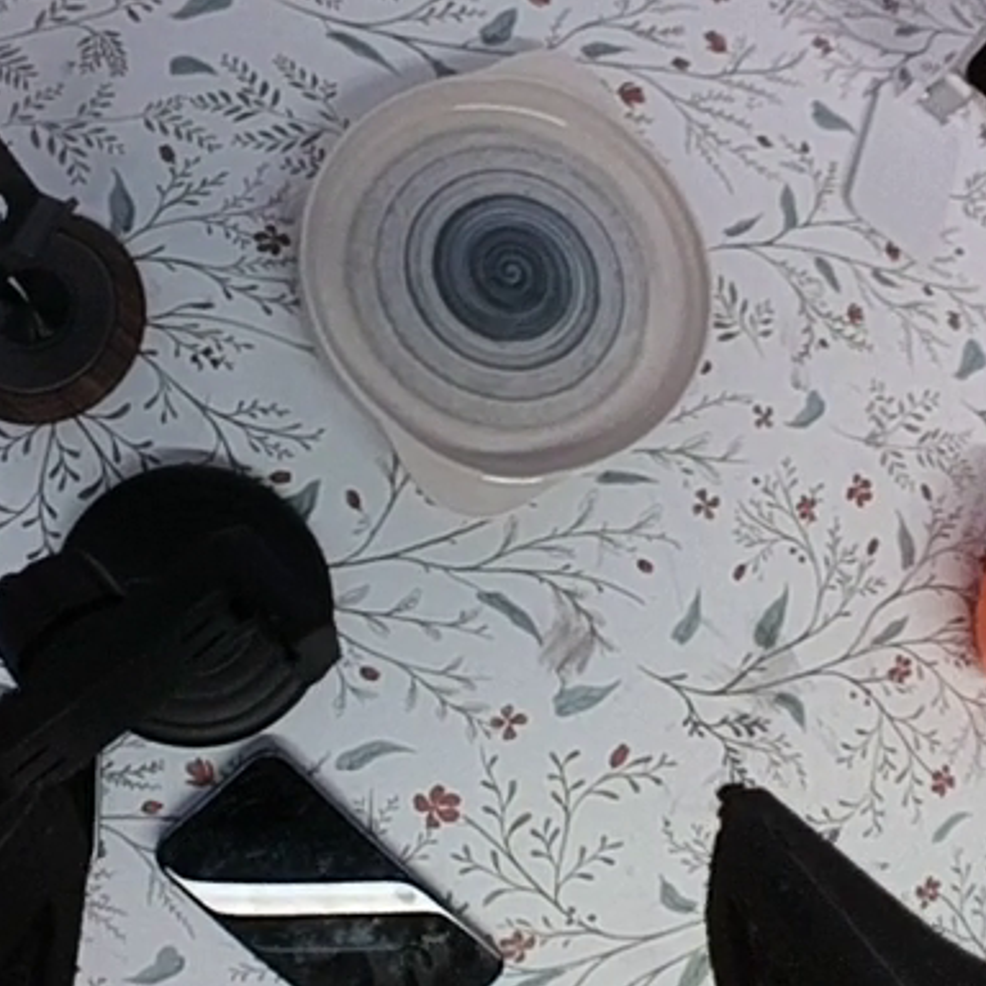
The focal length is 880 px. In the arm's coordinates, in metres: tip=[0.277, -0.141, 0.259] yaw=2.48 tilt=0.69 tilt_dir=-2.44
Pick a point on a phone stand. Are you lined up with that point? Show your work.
Phone stand: pixel (47, 358)
Where the gripper would land if lowered vertically: (288, 671)
Error right in the image ≈ -0.101 m
Error up in the image ≈ 0.122 m
Image right, in the arm's axes = (cos(yaw), sin(yaw)) = (cos(2.48), sin(2.48)) = (-0.789, 0.614)
Image up, in the arm's axes = (-sin(yaw), cos(yaw)) = (-0.614, -0.789)
Move = error right * image right + error up * image up = -0.101 * (-0.789, 0.614) + 0.122 * (-0.614, -0.789) = (0.005, -0.158) m
New position = tip + move = (0.277, -0.141) + (0.005, -0.158) = (0.282, -0.299) m
Length of the move = sqrt(0.005^2 + (-0.158)^2) = 0.158 m
Lined up (within 0.02 m)? 0.158 >= 0.02, so no
